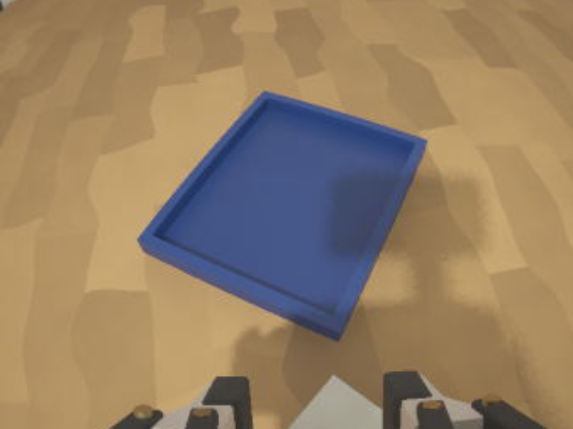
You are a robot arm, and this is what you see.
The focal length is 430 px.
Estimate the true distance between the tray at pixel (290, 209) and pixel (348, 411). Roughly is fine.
12 cm

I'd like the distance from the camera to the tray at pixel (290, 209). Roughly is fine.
23 cm

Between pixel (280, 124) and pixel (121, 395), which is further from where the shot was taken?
Pixel (280, 124)

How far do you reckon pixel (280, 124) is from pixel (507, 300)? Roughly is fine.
17 cm

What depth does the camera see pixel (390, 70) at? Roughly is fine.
31 cm

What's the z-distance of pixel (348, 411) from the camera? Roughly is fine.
14 cm

